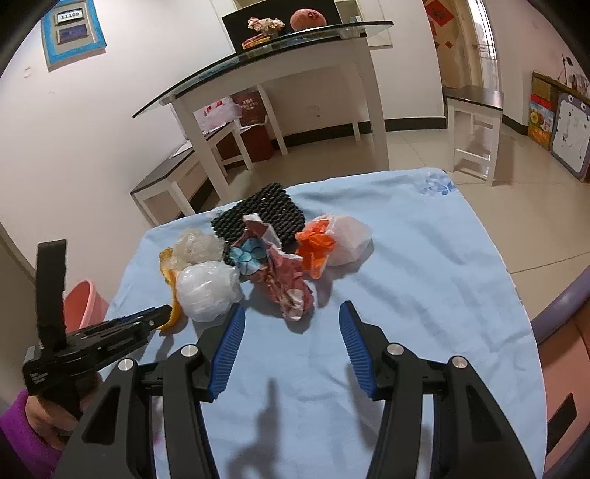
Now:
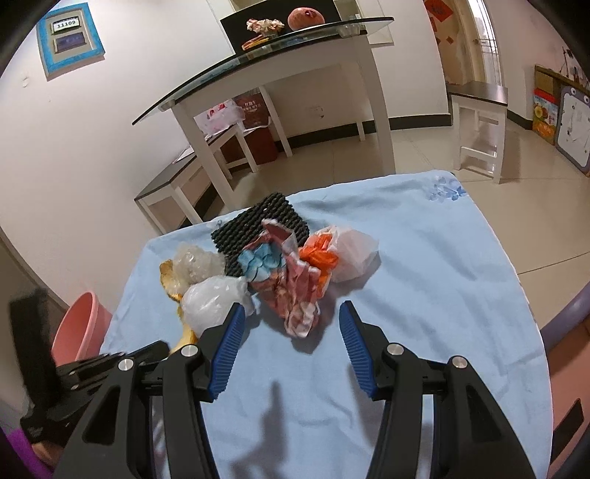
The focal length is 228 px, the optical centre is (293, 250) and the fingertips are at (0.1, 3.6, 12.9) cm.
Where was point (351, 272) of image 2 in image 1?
[347, 257]
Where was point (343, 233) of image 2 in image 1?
[340, 218]
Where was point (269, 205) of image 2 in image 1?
[267, 195]
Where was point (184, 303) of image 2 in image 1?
[178, 282]
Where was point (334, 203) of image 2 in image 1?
[330, 194]
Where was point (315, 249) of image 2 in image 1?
[313, 233]
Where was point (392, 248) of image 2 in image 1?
[386, 237]
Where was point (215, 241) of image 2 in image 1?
[214, 228]
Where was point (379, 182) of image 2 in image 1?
[373, 177]
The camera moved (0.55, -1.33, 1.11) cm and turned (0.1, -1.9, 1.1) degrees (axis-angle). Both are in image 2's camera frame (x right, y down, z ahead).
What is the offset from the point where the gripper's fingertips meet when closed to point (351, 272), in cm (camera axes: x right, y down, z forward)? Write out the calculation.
Match in image 1: (347, 257)
Lens distortion: small
Without the rotation = (347, 257) rotated by (-0.1, 1.9, -1.1) degrees = (355, 256)
Parallax in y = 256 − 272 = -16 px
Pixels from centre = 256 − 250 = 6 px
Depth = (focal length × move down − pixels from centre × move ahead) / parallax = (228 × (-1.33) − 6 × 1.11) / (-16) = (-303.24 − 6.66) / (-16) = -309.9 / (-16) = 19.4 cm
Right of the camera ≈ 5.1 cm
Down from the camera ≈ 1.9 cm
Offset = (right, down, depth) − fingertips = (5.1, 1.9, 19.4) − (0.1, 3.6, 12.9) = (5.0, -1.7, 6.5) cm
Between the fingers? no
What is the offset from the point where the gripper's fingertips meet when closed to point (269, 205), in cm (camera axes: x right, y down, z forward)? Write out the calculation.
Match in image 1: (267, 195)
Lens distortion: small
Without the rotation = (267, 195) rotated by (-0.1, 1.9, -1.1) degrees = (274, 196)
Parallax in y = 196 − 205 = -9 px, too small to triangulate
Depth by eye ≈ 24.2 cm
Right of the camera = (x − centre x) × depth / focal length = (269 − 293) × 24.2 / 228 = -2.5 cm
Down from the camera = (y − centre y) × depth / focal length = (205 − 250) × 24.2 / 228 = -4.8 cm
Offset = (right, down, depth) − fingertips = (-2.5, -4.8, 24.2) − (0.1, 3.6, 12.9) = (-2.6, -8.4, 11.3) cm
Between the fingers? no
